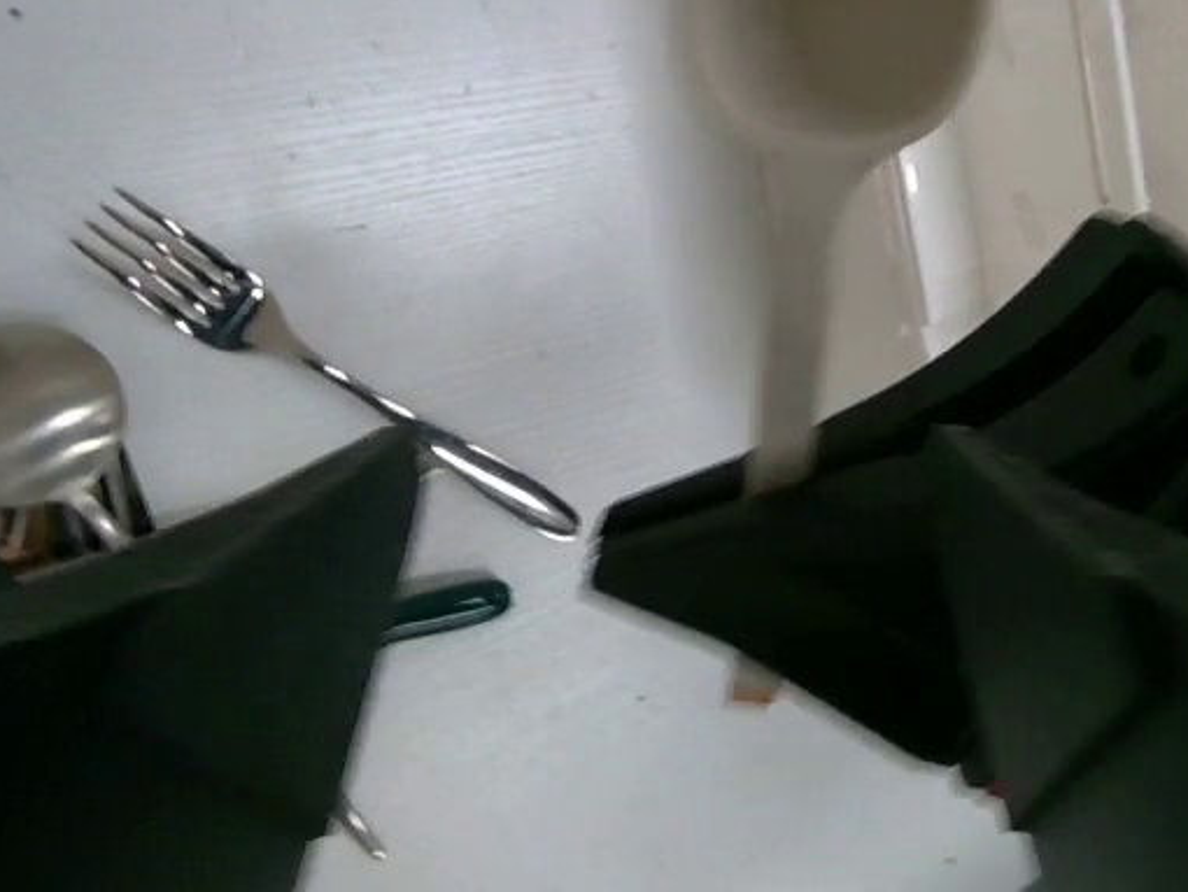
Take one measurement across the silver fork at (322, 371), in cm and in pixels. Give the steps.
Real size ≈ 19.2 cm
Endpoints: (94, 221), (573, 536)
Size in pixels = √((573 − 94)² + (536 − 221)²) = 573 px
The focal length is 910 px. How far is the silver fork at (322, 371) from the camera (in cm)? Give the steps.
Distance = focal length × real size ÷ size in pixels = 910 × 19.2 ÷ 573 = 30.5 cm
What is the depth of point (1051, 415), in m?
0.152
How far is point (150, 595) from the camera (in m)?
0.081
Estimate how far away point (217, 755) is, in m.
0.089
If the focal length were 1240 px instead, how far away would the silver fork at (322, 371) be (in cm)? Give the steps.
Distance = focal length × real size ÷ size in pixels = 1240 × 19.2 ÷ 573 = 41.5 cm
